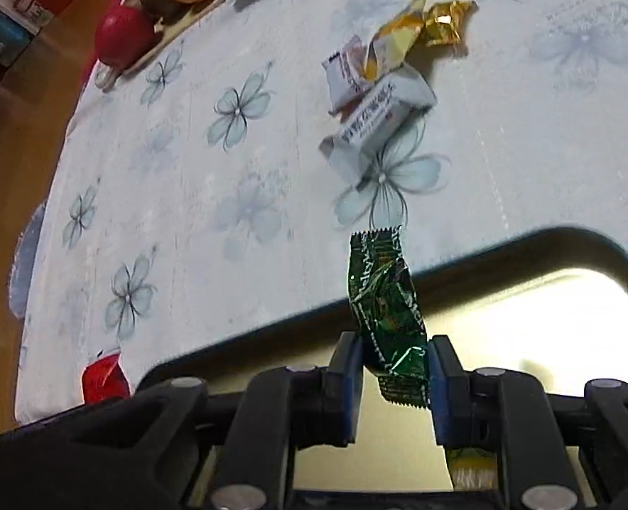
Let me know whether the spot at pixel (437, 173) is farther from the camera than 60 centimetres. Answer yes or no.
no
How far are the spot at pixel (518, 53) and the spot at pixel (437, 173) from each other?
9.1 centimetres
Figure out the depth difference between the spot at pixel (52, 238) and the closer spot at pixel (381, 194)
28.4 centimetres
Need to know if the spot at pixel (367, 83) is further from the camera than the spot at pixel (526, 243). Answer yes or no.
yes
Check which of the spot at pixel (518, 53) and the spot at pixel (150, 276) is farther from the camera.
the spot at pixel (150, 276)
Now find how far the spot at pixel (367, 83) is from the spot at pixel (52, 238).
45.0 centimetres
